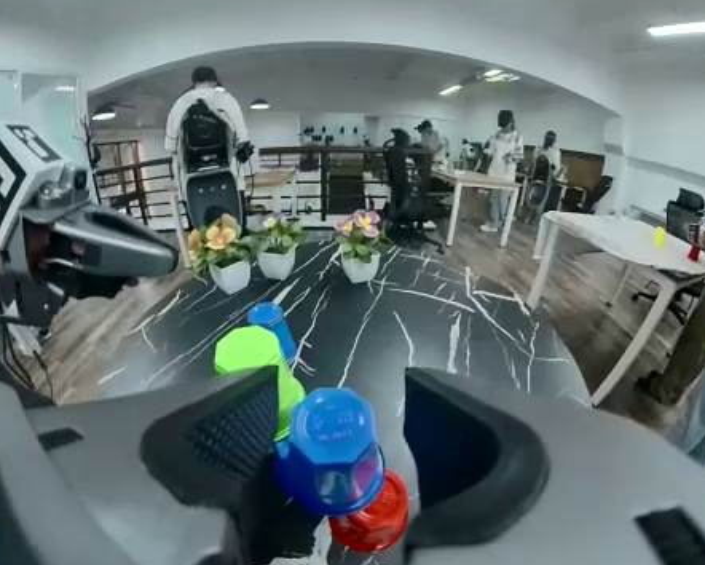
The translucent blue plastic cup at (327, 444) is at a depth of 0.12 meters.
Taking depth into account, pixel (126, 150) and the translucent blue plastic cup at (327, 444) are 6.07 meters apart.
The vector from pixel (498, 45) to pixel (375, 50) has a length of 1.46 meters.
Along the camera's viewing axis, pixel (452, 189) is 2.59 meters out.
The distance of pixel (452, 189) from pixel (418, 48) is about 1.61 meters.
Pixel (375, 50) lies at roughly 1.85 meters from the camera.
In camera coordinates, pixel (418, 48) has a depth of 1.77 meters.
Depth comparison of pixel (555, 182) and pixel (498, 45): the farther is pixel (555, 182).
